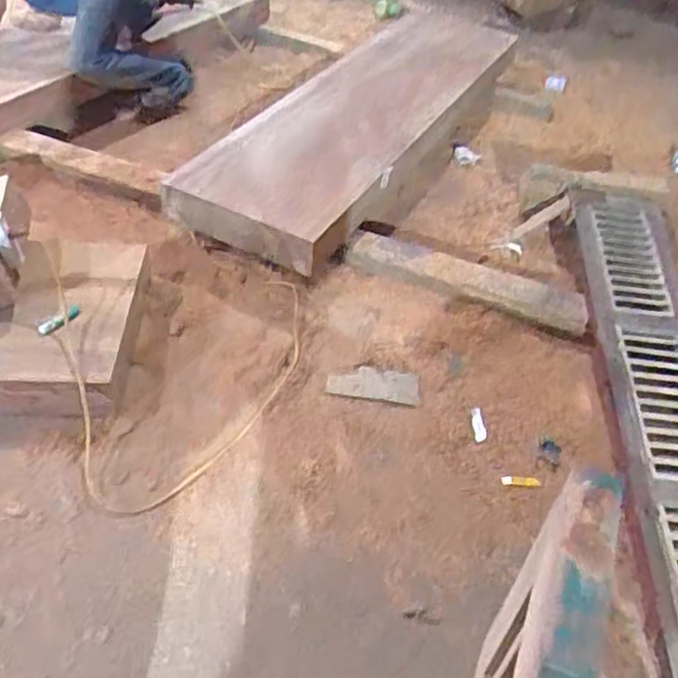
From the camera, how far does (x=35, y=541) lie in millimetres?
1444

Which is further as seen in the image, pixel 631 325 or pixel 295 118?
pixel 295 118

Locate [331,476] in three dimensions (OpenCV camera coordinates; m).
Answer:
(-0.017, 0.325, 1.636)

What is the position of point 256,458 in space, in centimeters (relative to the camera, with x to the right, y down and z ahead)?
(-19.6, 28.3, 163.9)

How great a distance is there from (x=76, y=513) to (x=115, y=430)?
0.689 feet

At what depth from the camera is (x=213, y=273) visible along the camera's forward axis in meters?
2.22

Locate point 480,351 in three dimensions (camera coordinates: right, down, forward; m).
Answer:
(0.424, 0.038, 2.062)

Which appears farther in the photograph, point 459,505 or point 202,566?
point 459,505

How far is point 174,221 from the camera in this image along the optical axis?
7.509 feet

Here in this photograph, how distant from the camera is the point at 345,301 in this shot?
6.804 feet

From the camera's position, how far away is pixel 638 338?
6.856 feet

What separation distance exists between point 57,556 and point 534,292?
1495 mm

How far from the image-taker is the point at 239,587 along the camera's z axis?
1.40 metres

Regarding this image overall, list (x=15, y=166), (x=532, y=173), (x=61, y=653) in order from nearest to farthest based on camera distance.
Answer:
(x=61, y=653) → (x=15, y=166) → (x=532, y=173)

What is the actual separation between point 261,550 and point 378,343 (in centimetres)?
76.0

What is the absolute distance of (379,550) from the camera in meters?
1.51

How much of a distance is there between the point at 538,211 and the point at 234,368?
1400 mm

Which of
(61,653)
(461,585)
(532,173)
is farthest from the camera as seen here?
(532,173)

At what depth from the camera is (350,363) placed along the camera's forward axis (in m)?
1.94

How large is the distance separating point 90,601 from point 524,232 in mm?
1894

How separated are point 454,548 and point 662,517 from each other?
48.2cm

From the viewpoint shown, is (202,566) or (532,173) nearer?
(202,566)

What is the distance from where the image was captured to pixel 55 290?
179.3 cm
